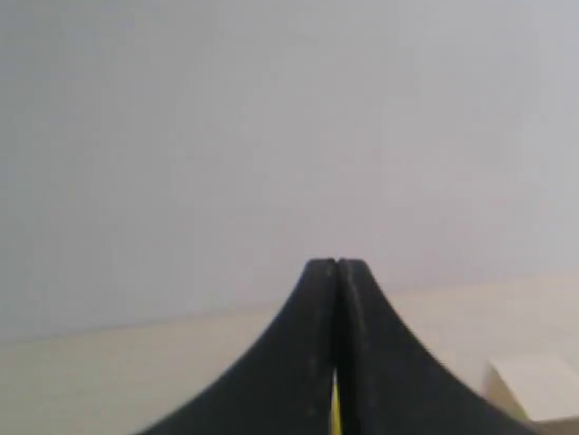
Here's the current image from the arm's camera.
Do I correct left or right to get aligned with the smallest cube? right
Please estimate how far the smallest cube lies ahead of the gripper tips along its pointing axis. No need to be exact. 275 mm
